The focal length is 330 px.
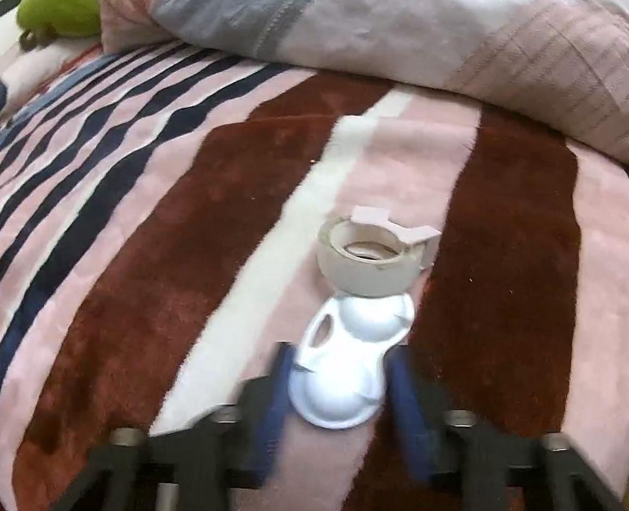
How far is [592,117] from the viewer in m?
0.172

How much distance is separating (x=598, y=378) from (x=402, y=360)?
0.318 feet

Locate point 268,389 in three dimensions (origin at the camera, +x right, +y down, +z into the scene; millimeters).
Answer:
(-14, 38, 90)

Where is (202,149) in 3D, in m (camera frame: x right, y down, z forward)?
(-0.073, -0.068, 0.200)

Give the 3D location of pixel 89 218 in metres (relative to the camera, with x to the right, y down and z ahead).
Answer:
(-0.149, -0.026, 0.183)

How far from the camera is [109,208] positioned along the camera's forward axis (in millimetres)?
186

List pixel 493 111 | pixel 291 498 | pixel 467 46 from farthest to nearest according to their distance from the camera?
pixel 493 111 → pixel 467 46 → pixel 291 498

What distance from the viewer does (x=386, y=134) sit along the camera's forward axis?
186mm

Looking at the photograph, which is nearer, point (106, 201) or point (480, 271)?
point (480, 271)

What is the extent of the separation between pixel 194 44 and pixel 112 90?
0.117 m

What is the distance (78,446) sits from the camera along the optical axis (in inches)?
4.10

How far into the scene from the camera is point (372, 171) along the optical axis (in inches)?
7.05

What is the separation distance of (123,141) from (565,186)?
0.327 meters

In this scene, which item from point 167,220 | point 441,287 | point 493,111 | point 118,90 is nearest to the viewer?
point 441,287

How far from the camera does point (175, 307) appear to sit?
0.462 ft

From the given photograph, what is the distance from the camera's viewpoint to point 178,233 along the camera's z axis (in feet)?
0.544

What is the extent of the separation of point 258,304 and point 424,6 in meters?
0.248

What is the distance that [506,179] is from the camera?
168 mm

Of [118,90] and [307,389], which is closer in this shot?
[307,389]

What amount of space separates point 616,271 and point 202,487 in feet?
0.661

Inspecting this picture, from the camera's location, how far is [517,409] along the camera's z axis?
3.94 inches

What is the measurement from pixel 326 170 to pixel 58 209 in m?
0.201

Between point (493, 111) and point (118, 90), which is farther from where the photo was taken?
point (118, 90)
